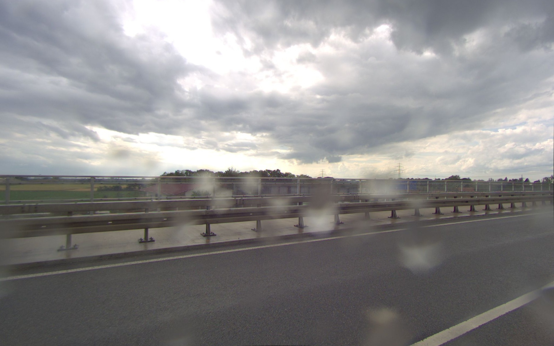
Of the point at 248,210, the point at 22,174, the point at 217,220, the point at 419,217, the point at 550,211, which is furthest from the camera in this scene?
the point at 550,211

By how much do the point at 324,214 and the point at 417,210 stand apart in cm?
424

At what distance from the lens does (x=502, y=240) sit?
6768mm

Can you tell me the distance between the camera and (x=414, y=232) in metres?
7.45

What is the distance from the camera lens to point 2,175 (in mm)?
7218

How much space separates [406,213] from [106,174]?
10.2 m

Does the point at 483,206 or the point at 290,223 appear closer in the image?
the point at 290,223

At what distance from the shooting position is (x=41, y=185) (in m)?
7.65

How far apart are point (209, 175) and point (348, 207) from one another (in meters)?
4.83

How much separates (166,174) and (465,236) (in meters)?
8.62

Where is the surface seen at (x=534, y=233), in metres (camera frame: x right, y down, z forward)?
(6.82, 1.50, 7.60)

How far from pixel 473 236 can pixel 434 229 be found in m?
0.91

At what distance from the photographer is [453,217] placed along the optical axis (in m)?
10.2

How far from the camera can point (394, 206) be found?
381 inches

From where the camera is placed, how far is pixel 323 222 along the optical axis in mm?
8383

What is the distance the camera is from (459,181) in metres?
18.3

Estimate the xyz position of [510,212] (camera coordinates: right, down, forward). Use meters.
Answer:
(9.65, 1.51, 11.85)

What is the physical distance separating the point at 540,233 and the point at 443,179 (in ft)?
33.5

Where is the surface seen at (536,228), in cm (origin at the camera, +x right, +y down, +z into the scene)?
(761, 152, 840)

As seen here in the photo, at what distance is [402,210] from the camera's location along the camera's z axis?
1143cm

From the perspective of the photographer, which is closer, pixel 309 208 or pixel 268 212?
pixel 268 212

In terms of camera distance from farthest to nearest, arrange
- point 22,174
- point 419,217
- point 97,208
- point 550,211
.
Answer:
point 550,211 > point 419,217 > point 22,174 > point 97,208

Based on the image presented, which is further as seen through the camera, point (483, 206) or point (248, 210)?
point (483, 206)
